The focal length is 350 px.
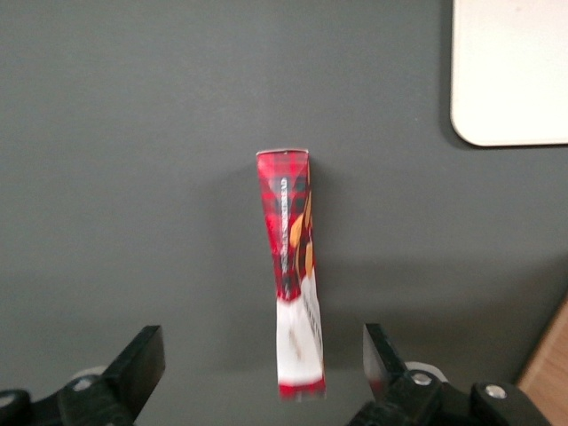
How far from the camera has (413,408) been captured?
3.51 inches

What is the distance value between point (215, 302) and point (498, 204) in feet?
1.082

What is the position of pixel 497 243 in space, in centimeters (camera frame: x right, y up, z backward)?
(23.2, -2.9, -37.6)

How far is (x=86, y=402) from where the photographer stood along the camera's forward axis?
0.094 metres

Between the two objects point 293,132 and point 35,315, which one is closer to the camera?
point 293,132

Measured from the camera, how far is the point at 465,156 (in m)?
0.364

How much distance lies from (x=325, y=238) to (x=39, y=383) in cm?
37.9

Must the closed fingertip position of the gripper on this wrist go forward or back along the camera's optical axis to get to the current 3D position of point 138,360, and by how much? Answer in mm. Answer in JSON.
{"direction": "back", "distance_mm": 41}

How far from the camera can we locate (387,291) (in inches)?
15.13

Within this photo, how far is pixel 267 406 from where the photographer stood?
0.405 meters

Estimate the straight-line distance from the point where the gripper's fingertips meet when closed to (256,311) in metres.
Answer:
0.234

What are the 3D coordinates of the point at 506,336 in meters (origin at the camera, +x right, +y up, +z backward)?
(0.250, -0.136, -0.389)

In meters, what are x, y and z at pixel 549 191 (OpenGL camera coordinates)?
(0.284, 0.028, -0.368)

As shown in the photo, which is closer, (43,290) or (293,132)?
(293,132)

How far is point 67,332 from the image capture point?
0.397m

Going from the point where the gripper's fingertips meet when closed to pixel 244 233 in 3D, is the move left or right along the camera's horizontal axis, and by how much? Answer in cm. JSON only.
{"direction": "left", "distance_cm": 3.4}

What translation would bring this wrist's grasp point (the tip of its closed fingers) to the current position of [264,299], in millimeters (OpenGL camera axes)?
(-12, -40, -224)

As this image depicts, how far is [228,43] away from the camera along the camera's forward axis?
0.354 metres

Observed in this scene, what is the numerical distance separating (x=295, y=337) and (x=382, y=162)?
0.202 m

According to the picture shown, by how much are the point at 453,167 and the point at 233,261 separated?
0.259 metres

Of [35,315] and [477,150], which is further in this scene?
[35,315]

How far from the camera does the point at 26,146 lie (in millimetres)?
371

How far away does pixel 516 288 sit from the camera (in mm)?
382

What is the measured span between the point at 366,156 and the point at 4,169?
39.4 cm

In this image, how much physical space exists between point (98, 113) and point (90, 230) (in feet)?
0.420
